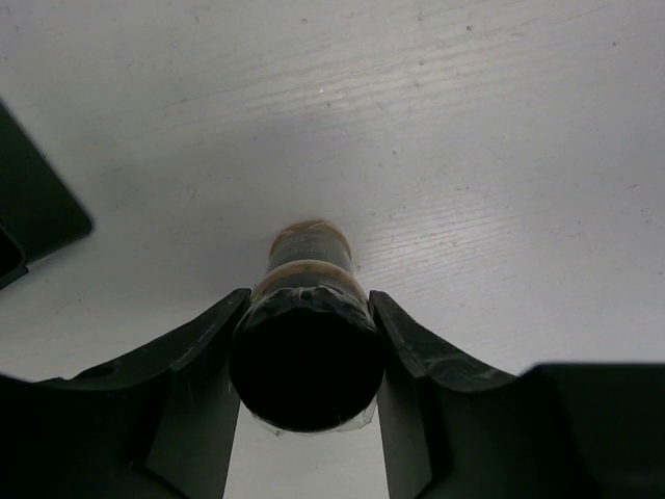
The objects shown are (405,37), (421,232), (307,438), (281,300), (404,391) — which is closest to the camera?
(404,391)

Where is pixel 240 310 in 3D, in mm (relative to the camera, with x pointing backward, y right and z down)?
(-127, -26, 18)

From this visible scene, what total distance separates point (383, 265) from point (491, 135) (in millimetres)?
81

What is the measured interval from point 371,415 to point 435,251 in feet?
0.333

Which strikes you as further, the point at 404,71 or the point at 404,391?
the point at 404,71

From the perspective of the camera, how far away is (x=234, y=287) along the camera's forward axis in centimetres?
21.0

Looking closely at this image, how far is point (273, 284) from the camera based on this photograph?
0.118m

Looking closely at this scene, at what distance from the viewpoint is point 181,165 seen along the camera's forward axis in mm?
192

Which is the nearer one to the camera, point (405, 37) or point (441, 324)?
point (405, 37)

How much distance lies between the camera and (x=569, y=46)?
18.2 cm

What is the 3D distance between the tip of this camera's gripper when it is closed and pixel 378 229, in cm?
6.9

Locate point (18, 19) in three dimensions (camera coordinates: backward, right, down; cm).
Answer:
(-17.3, -13.1, -10.0)

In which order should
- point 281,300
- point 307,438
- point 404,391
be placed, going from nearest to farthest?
point 404,391
point 281,300
point 307,438

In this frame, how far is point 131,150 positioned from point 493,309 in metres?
0.199

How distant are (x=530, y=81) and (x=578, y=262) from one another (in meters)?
0.095

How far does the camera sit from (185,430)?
81 millimetres

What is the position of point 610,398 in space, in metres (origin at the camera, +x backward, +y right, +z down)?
(-0.032, 0.023, 0.011)

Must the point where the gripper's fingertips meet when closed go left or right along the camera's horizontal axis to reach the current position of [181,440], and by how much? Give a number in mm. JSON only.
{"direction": "left", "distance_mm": 23}

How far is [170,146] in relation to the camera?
189mm

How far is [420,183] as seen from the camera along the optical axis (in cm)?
19.8

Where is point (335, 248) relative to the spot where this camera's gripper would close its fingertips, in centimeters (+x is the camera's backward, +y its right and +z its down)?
(-1.9, 1.0, -1.9)

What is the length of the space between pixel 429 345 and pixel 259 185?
12.9cm

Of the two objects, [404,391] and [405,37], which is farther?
[405,37]

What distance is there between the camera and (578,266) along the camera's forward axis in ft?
0.696

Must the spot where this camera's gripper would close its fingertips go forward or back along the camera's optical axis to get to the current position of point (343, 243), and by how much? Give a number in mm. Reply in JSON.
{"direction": "forward", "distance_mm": 55}

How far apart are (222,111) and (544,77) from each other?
0.149 meters

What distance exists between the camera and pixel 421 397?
2.64 inches
